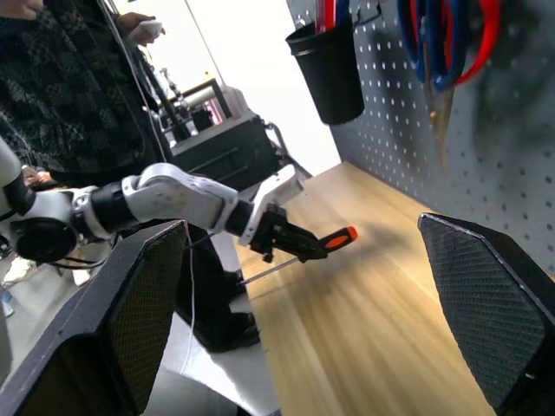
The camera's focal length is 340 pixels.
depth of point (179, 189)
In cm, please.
40.1
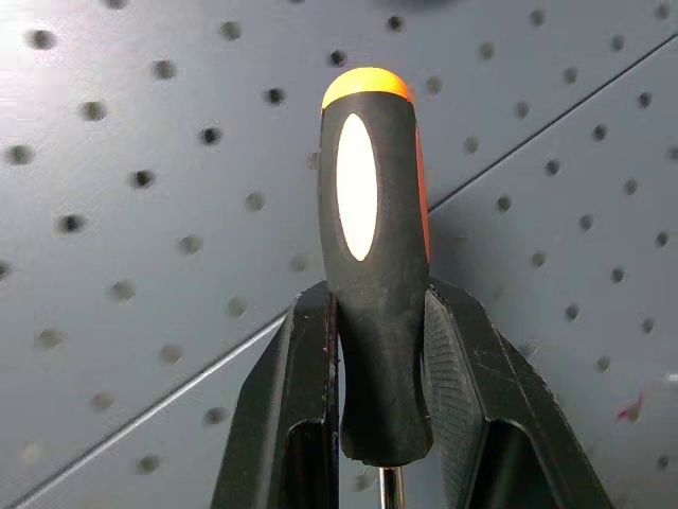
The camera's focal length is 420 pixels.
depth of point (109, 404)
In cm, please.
14.6
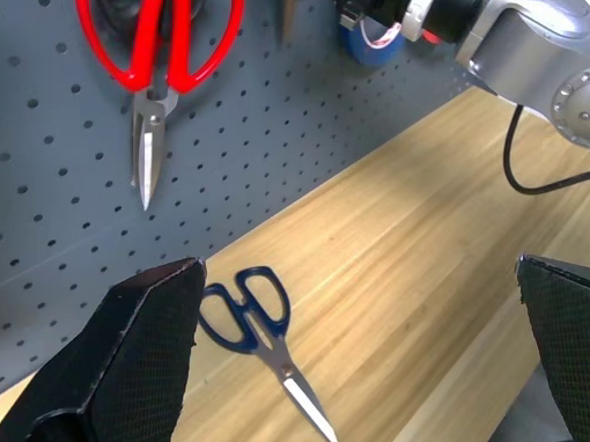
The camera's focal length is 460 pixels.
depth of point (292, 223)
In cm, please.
47.5
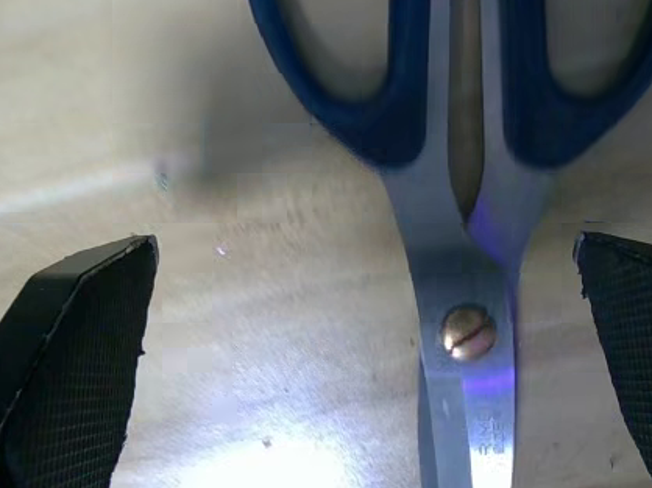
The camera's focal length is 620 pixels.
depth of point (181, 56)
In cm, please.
11.4
